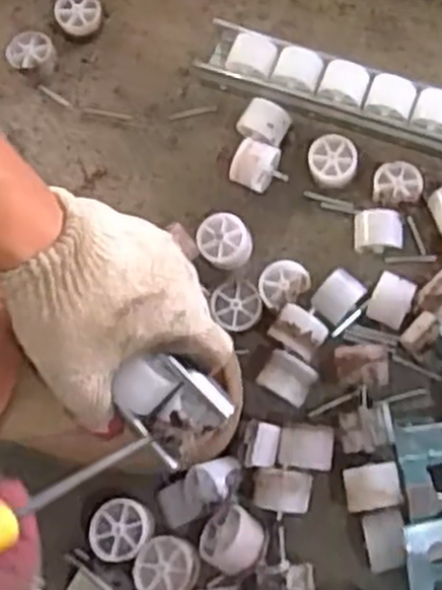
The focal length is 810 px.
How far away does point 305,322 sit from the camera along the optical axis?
0.543 meters

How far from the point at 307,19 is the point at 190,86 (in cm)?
11.1

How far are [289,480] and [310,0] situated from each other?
36.8cm

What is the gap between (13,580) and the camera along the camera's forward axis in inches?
13.99

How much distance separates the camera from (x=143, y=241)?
1.532 feet

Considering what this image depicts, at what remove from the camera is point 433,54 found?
0.607 metres

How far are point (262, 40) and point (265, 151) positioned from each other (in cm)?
8.9

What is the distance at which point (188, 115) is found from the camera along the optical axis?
62.2cm

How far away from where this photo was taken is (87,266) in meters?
0.431

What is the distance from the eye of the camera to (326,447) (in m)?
0.531

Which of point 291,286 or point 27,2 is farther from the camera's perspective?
point 27,2

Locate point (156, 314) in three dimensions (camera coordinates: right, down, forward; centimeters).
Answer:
(-3.3, 0.9, 44.9)

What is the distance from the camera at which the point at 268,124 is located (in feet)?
1.901

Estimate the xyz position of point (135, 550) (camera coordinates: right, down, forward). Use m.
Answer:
(-0.049, 0.151, 0.533)

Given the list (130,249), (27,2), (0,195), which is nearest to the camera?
(0,195)

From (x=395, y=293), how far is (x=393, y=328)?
0.024 meters

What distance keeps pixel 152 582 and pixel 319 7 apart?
0.429m

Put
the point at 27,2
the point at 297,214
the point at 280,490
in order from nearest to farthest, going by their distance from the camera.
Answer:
the point at 280,490, the point at 297,214, the point at 27,2

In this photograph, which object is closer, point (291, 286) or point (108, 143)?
point (291, 286)

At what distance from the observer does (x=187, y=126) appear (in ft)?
2.046

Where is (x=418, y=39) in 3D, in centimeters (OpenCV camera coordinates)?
(15.6, -20.3, 61.4)

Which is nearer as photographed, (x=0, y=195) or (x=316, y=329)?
(x=0, y=195)

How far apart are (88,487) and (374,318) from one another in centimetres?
21.5
